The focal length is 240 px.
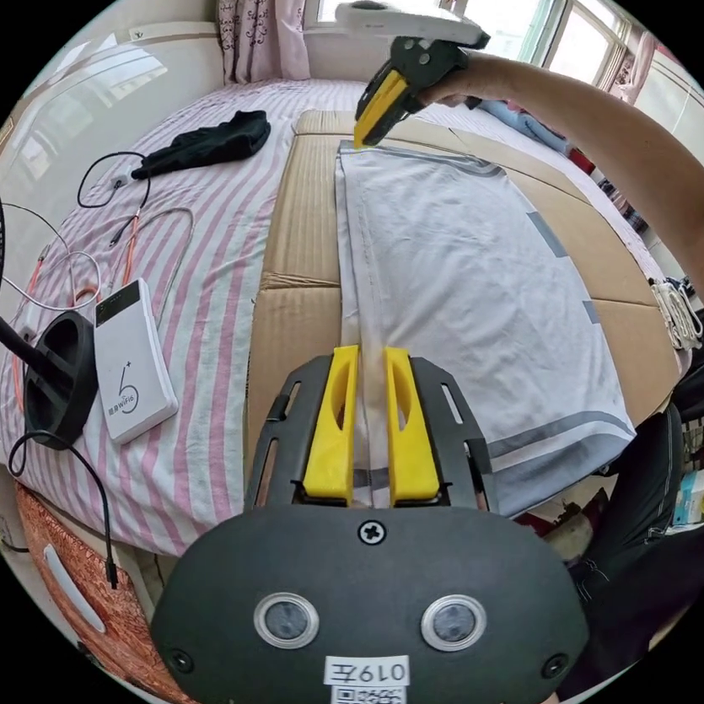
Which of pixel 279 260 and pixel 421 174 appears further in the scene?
pixel 421 174

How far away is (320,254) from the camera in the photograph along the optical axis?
265 millimetres

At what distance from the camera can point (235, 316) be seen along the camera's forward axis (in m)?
0.243

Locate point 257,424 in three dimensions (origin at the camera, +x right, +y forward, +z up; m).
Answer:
(-0.081, 0.190, -0.062)

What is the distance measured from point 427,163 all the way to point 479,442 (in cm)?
53.5

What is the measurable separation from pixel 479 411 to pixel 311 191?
37.4cm

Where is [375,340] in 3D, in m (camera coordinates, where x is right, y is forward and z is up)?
(0.021, 0.213, 0.011)

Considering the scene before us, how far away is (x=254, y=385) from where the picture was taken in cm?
20.2

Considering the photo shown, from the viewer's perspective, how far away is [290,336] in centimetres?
22.2

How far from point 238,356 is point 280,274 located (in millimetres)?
99

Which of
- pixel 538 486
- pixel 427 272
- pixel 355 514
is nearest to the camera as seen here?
pixel 355 514

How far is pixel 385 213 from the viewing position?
11.57 inches

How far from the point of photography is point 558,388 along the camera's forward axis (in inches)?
8.53

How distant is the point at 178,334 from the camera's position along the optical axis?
0.229 m

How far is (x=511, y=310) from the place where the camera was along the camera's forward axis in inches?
9.93

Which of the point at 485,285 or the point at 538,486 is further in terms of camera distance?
the point at 485,285

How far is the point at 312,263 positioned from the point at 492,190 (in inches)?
17.67

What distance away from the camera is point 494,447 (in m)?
0.185

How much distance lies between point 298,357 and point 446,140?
76.5 cm

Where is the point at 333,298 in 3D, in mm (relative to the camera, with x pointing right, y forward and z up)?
(-19, 242, 55)

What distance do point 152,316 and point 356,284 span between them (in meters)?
0.244

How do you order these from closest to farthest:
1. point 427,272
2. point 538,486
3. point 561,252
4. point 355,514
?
point 355,514 < point 538,486 < point 427,272 < point 561,252

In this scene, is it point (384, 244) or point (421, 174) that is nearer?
point (384, 244)
